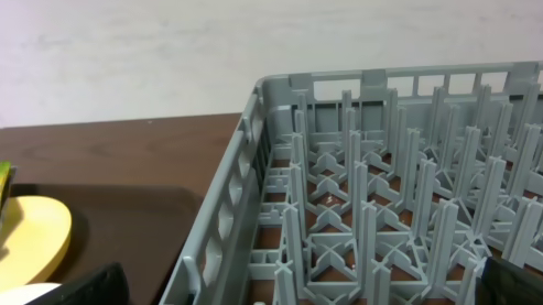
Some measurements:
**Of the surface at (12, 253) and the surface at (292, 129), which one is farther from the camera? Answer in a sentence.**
In this photo, of the surface at (292, 129) and the surface at (12, 253), the more distant one is the surface at (292, 129).

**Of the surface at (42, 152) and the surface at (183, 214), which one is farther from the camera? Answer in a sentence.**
In this photo, of the surface at (183, 214) and the surface at (42, 152), the more distant one is the surface at (42, 152).

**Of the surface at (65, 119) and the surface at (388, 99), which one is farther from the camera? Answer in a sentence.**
In this photo, of the surface at (388, 99) and the surface at (65, 119), the more distant one is the surface at (65, 119).

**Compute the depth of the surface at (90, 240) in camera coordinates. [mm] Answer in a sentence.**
Measured from the camera, the surface at (90, 240) is 376 millimetres away.

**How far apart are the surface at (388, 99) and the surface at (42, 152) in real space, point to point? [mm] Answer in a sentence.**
The surface at (388, 99) and the surface at (42, 152) are 527 millimetres apart.

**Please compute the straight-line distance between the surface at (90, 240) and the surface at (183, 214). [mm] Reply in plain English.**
Straight-line distance, the surface at (90, 240) to the surface at (183, 214): 94 millimetres.

